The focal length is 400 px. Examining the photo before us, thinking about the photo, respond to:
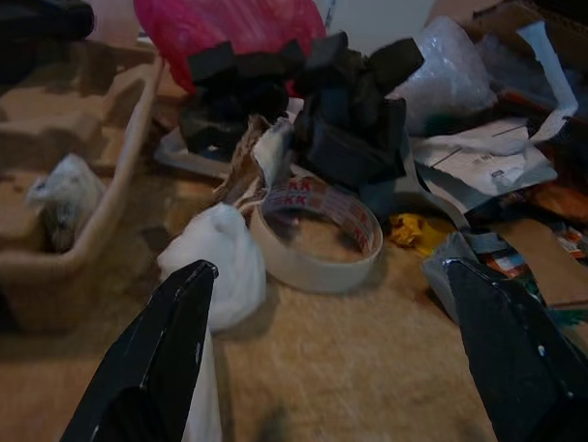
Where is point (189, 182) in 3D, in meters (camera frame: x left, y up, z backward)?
(0.073, 0.027, -0.277)

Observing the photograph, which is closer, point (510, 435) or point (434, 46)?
point (510, 435)

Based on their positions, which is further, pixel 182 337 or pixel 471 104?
pixel 471 104

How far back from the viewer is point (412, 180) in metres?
0.276

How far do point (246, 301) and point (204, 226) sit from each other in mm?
40

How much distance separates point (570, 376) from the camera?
0.209ft

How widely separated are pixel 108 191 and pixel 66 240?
29mm

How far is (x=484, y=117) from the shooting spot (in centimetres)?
31.1

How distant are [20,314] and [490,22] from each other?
33.3 centimetres

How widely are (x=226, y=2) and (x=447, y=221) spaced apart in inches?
10.71

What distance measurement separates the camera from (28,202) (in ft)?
0.598

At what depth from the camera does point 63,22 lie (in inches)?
13.17

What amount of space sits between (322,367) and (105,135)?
225 mm

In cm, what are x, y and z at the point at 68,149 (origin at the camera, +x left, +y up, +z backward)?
(14.0, 4.4, -24.2)

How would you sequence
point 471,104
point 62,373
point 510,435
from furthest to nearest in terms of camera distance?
point 471,104
point 62,373
point 510,435

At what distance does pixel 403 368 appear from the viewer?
18.5cm

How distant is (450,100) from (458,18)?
0.064 m

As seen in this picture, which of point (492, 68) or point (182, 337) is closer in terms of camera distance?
point (182, 337)

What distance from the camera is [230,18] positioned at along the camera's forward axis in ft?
1.181

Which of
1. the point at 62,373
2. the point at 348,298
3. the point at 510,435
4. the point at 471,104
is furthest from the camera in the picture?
the point at 471,104

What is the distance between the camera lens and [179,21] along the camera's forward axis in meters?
0.343

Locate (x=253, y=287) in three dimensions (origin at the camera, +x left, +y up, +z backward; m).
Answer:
(0.018, -0.030, -0.180)

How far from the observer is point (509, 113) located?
1.008ft
